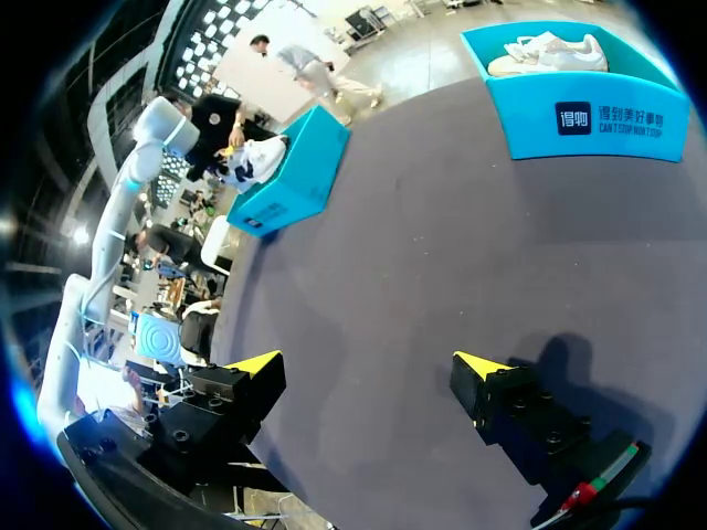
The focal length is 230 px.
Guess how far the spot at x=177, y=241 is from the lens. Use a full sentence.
The camera depth at the spot at x=177, y=241 is 2.117 meters.

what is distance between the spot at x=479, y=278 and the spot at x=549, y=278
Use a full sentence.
The spot at x=479, y=278 and the spot at x=549, y=278 are 0.089 meters apart.

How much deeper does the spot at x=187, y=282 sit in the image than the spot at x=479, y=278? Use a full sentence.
With the spot at x=479, y=278 set to zero depth, the spot at x=187, y=282 sits at 2.983 meters.

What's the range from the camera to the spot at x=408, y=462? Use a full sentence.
The camera is separated from the spot at x=408, y=462 by 0.222 meters.

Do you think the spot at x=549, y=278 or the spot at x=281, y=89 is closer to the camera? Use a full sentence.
Between the spot at x=281, y=89 and the spot at x=549, y=278, the nearer to the camera turns out to be the spot at x=549, y=278.

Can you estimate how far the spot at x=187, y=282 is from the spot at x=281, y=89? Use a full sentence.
The distance separating the spot at x=281, y=89 and the spot at x=187, y=282 is roughly 4.662 meters.

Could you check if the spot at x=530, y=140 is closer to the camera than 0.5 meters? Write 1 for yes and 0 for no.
1

